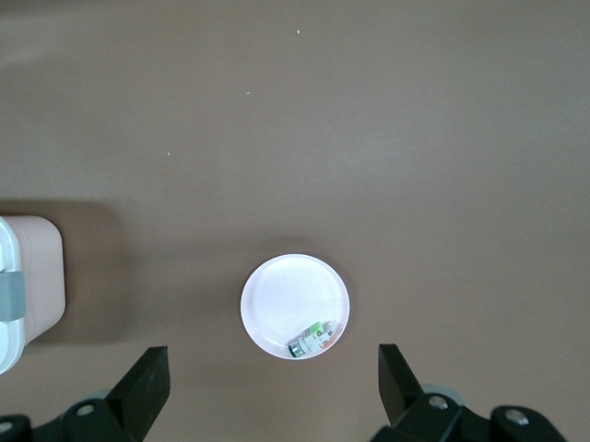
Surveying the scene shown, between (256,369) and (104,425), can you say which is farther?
(256,369)

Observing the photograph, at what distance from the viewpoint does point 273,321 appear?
0.62 meters

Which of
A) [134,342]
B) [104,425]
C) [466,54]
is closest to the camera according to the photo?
[104,425]

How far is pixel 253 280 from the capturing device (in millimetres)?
607

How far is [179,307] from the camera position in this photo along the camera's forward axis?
0.62 meters

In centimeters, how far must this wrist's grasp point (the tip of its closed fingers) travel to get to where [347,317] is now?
46.5

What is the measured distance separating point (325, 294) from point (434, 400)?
515 mm

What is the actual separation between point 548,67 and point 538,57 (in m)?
0.02

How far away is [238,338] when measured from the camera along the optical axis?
62.7cm

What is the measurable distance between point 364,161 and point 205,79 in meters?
0.30

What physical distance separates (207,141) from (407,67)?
1.153 ft

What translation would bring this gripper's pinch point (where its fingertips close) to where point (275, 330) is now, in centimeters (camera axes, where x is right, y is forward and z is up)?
(-2.7, 45.7, -12.8)

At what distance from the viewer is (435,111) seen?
58.9 centimetres

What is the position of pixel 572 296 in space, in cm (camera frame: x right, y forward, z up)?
(47.9, 61.3, -12.8)

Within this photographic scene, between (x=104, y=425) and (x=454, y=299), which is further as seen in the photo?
(x=454, y=299)

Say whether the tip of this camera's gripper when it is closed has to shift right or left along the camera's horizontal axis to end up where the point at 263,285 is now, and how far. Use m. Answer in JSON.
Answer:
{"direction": "left", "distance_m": 0.047}

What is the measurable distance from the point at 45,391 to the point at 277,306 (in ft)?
1.48

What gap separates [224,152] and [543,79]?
0.54 m

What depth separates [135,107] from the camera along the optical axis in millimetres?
595

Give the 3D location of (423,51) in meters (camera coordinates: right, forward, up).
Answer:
(0.208, 0.581, 0.282)

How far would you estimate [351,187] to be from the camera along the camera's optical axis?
602mm

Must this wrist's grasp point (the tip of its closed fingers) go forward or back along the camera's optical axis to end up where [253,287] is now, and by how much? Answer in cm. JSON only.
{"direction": "forward", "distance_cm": 44.8}

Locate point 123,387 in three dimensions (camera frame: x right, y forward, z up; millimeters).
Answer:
(-57, 117, -55)

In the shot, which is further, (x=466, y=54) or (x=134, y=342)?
(x=134, y=342)

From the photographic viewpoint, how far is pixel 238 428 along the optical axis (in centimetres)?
64.1

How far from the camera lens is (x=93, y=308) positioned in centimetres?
62.5

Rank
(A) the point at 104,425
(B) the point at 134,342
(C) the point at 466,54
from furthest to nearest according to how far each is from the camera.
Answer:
(B) the point at 134,342 → (C) the point at 466,54 → (A) the point at 104,425
